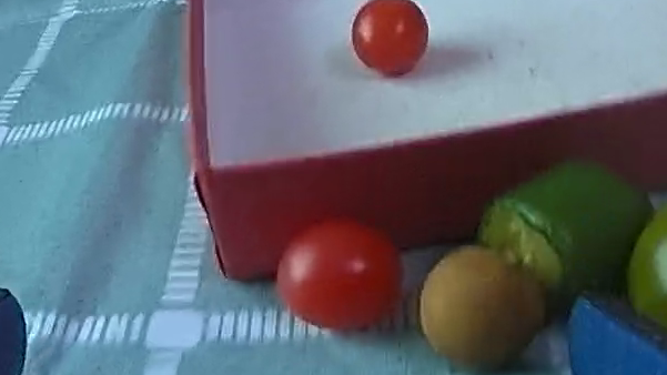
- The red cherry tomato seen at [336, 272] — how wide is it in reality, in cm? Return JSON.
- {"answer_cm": 2.7}
